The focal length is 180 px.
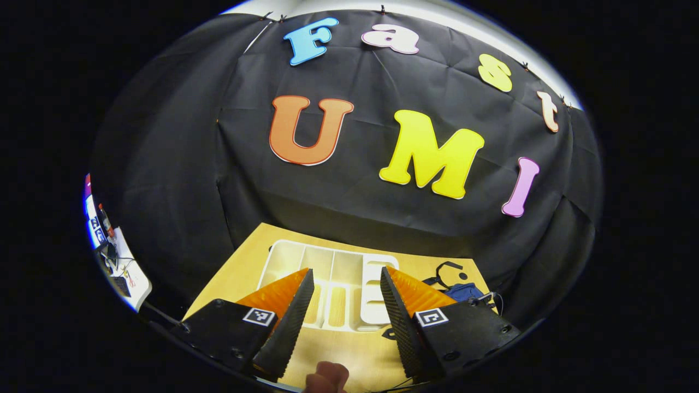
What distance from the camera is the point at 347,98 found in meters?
0.462

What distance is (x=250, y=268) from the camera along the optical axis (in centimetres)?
45.7

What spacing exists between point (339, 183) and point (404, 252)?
0.433 meters

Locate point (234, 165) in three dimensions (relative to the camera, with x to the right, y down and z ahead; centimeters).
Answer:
(-47.0, -15.6, 58.8)

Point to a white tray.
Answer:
(333, 262)

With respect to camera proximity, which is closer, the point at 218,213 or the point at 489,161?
the point at 489,161

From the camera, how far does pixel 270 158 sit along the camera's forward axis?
1.868 ft

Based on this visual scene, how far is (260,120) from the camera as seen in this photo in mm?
505

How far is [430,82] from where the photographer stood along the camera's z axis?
1.242ft

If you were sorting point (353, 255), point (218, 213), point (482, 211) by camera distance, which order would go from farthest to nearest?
1. point (218, 213)
2. point (482, 211)
3. point (353, 255)

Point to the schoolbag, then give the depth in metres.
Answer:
(464,292), 0.417 metres

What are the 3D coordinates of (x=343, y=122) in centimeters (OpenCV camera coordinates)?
(-1.7, -27.2, 49.4)

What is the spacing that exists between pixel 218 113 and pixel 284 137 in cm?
33.9

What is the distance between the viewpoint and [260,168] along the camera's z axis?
591 millimetres

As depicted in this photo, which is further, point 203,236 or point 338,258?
point 203,236

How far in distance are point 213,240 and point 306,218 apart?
1.758 ft

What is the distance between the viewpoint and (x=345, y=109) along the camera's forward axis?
0.476 metres

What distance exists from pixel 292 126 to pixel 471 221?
29.96 inches

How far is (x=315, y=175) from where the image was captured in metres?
0.577
